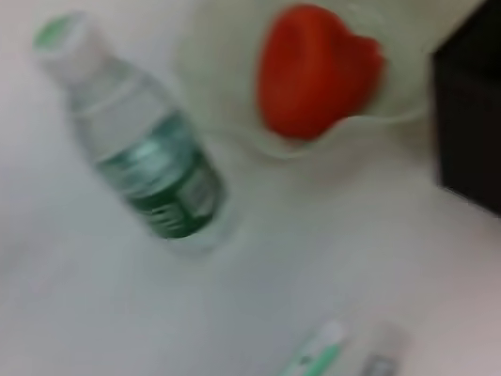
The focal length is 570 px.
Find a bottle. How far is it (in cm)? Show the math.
Location: (148, 152)
Edge pixels: (85, 152), (170, 95)
Apparent size = √((170 - 85)² + (152 - 95)²) = 102 px
Physical size ≈ 5.9 cm
Depth = focal length × physical size / apparent size = 570 × 5.9 / 102 = 33.0 cm
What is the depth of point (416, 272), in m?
0.331
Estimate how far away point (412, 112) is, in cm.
38.0
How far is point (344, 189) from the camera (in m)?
0.374
